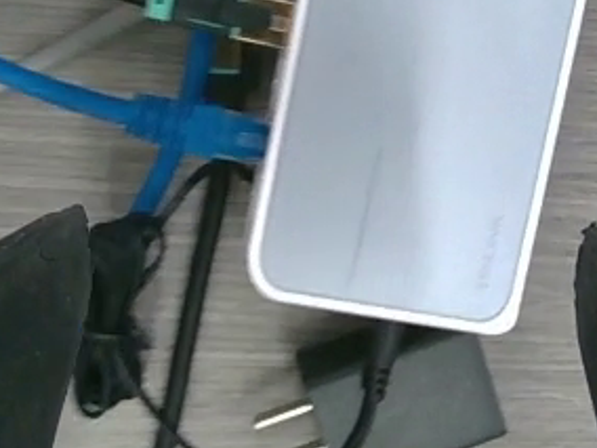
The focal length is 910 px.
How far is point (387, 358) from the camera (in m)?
0.237
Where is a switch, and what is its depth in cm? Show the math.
Location: (421, 99)
Opposite edges: (275, 79), (555, 138)
Span in the image = √((555 - 275)² + (138 - 79)²) = 286 px
Physical span ≈ 7.1 cm
Depth = focal length × physical span / span in the image = 910 × 7.1 / 286 = 22.6 cm
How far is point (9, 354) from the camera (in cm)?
11.6
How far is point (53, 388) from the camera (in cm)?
13.4
